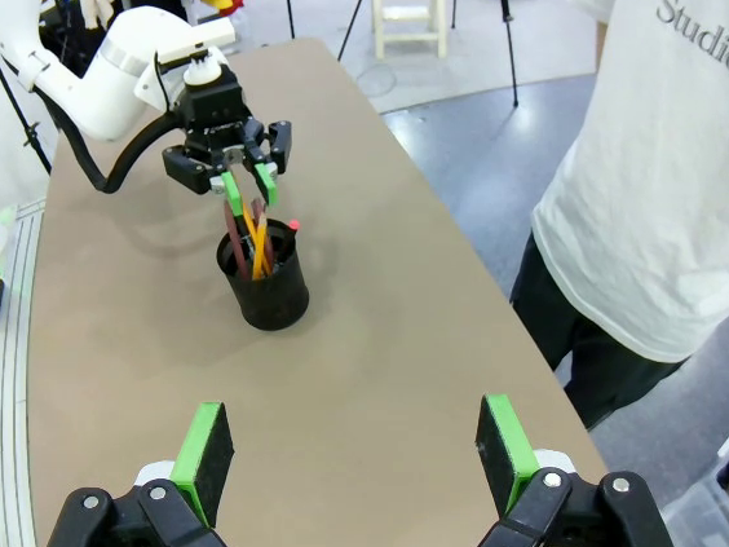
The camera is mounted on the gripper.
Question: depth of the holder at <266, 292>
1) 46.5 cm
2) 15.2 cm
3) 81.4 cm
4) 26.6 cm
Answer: 1) 46.5 cm

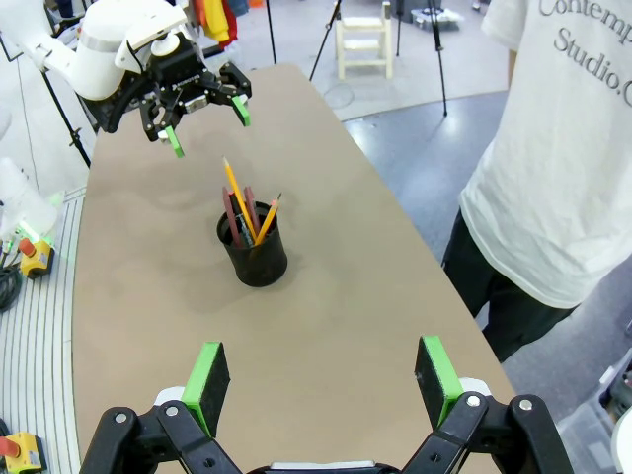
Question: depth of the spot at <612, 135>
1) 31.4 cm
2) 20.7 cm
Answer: 1) 31.4 cm

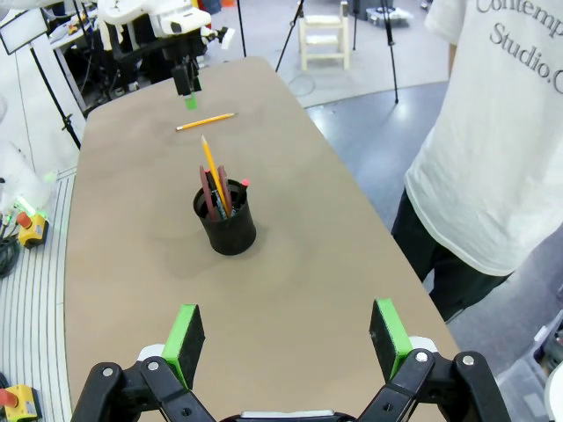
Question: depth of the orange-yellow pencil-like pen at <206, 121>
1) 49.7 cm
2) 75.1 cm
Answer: 2) 75.1 cm

